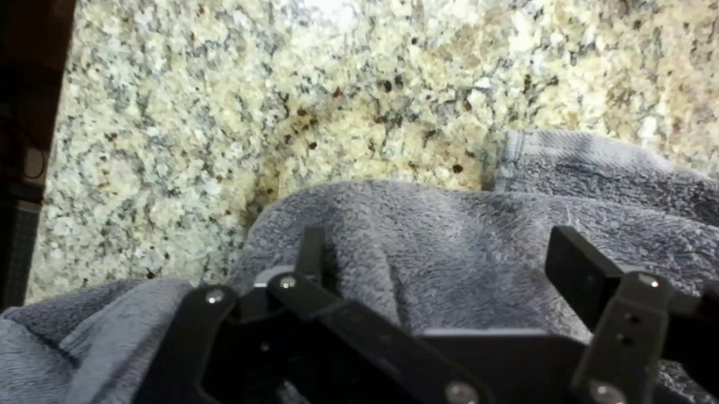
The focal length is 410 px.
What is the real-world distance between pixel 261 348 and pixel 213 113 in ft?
0.541

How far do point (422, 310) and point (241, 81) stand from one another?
0.533 feet

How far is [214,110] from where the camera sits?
0.239 m

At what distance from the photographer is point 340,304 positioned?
0.098 metres

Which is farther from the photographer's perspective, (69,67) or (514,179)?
(69,67)

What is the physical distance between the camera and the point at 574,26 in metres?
0.216

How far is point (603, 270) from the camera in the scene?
126 millimetres

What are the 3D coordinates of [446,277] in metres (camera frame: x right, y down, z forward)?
(0.036, 0.032, 0.178)

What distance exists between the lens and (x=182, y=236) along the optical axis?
244 mm

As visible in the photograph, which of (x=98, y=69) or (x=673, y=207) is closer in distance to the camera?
(x=673, y=207)

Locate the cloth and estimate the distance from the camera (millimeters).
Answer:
(438,224), 198 millimeters

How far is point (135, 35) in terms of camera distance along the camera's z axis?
242 millimetres

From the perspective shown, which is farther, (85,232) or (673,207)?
(85,232)

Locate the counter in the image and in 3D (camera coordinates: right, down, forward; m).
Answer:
[169,141], at (-0.113, -0.036, 0.242)

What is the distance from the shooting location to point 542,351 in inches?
3.59

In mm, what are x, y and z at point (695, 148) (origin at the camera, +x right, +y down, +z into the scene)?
(171, -28, 212)

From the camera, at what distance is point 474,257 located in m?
0.183

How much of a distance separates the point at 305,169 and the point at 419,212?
73mm

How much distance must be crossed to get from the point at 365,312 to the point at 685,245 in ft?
0.515
